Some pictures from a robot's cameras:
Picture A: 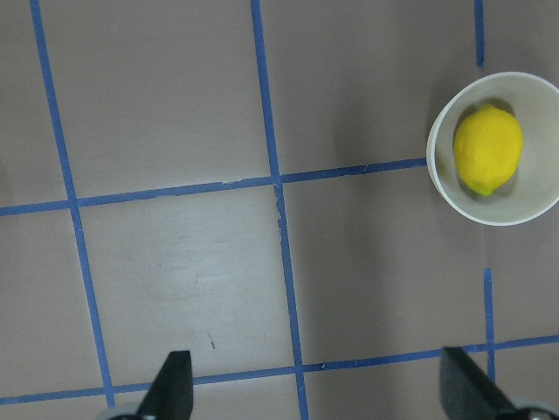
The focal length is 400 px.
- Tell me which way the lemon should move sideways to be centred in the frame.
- left
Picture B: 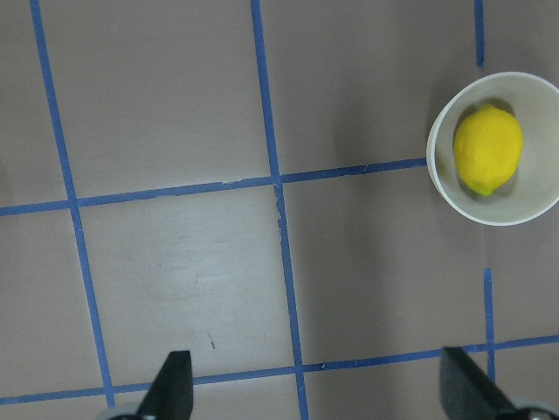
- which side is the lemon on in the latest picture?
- right
